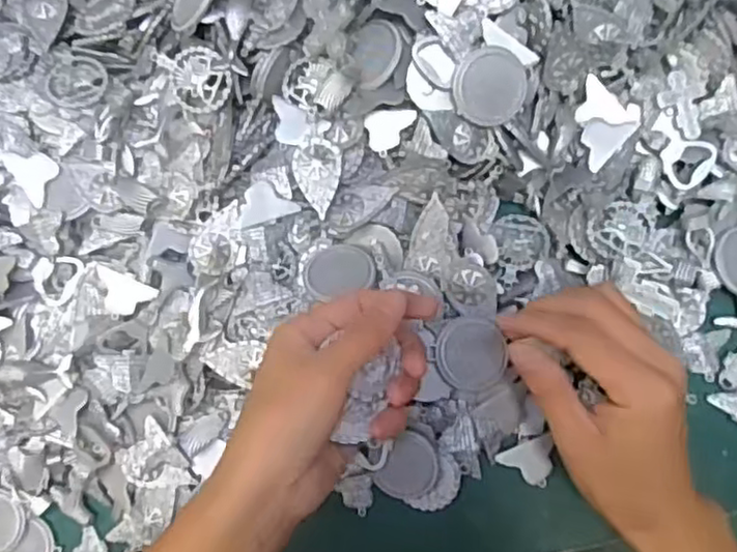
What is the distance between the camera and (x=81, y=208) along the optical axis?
0.386m

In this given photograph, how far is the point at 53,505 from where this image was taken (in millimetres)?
417

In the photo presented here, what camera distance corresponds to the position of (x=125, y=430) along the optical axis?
0.404 metres

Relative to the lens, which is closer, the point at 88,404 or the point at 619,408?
the point at 619,408

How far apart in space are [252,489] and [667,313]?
0.793ft

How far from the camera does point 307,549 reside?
0.397 metres

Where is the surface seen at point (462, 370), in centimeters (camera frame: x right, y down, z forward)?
(5.1, 5.2, 38.9)

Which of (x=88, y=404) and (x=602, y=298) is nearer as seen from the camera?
(x=602, y=298)

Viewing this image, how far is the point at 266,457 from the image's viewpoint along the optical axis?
0.969 feet

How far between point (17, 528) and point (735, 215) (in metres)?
0.461

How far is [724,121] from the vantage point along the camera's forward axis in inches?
15.96

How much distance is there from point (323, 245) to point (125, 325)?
122mm

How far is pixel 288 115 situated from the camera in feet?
1.281

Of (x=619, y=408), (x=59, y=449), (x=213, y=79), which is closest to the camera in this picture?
(x=619, y=408)

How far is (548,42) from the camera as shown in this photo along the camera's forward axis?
0.377 m

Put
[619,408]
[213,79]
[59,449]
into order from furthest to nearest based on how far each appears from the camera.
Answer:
[59,449], [213,79], [619,408]

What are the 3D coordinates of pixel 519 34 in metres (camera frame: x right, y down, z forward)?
(0.080, -0.130, 0.381)

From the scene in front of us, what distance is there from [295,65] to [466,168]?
0.368 feet

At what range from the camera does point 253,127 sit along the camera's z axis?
39.0 centimetres

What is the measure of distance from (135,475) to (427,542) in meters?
0.171

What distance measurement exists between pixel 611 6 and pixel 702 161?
10.1 centimetres

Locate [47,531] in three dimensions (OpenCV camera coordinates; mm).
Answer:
(-197, 157, 415)

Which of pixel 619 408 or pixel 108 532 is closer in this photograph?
pixel 619 408
